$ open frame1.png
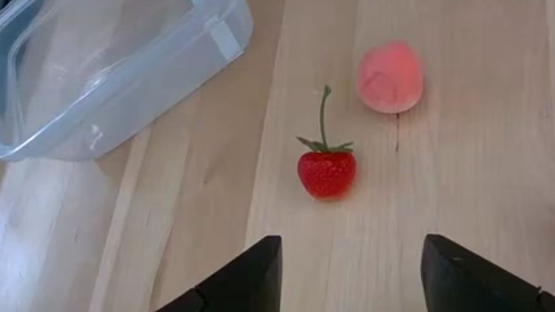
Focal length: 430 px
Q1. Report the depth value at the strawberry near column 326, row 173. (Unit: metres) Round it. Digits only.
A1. 0.19

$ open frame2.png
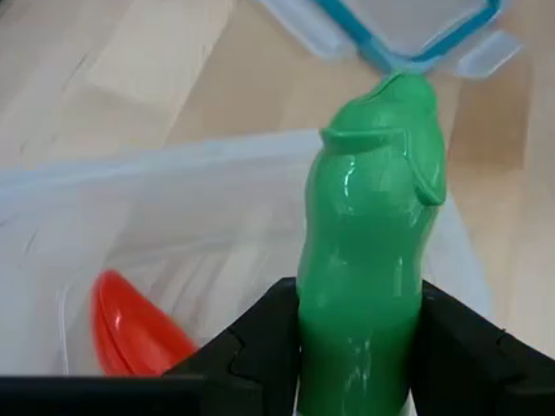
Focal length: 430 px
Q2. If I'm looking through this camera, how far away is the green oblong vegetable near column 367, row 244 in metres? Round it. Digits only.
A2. 0.08

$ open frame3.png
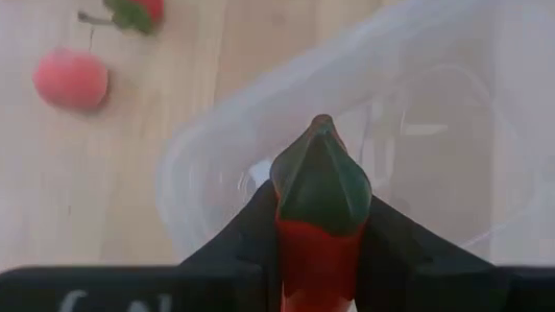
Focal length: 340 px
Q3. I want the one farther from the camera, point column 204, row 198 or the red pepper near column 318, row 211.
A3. point column 204, row 198

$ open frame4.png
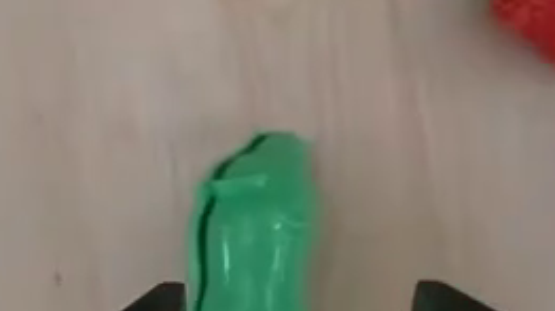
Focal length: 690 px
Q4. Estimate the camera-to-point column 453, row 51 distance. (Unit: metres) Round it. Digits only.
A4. 0.19

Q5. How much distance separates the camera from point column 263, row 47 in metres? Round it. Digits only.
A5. 0.19

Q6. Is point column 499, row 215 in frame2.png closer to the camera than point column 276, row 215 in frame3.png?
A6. no

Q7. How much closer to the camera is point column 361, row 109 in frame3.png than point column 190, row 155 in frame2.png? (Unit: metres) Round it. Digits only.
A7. 0.04

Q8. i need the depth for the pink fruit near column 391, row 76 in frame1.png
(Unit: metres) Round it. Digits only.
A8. 0.19

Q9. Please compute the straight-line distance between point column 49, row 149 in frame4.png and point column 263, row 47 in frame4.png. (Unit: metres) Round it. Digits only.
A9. 0.07

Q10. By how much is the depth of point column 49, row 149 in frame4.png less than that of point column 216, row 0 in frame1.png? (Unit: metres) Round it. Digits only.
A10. 0.03

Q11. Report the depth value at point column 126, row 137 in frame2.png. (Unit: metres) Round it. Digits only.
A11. 0.21

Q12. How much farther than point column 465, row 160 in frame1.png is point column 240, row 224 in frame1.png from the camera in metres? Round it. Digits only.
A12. 0.04

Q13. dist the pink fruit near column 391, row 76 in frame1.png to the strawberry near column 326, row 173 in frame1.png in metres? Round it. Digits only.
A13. 0.05

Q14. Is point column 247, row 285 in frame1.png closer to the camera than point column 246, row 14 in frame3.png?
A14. yes

